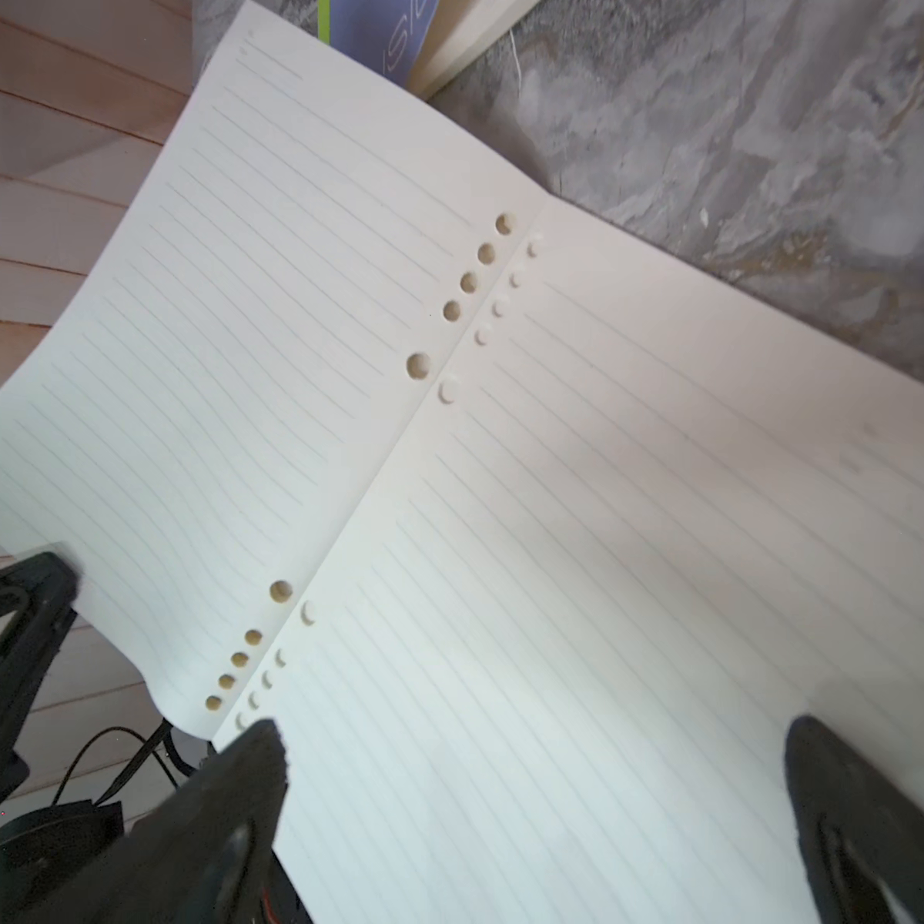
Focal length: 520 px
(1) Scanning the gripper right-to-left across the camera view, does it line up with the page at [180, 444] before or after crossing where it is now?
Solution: after
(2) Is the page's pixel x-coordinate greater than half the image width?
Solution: no
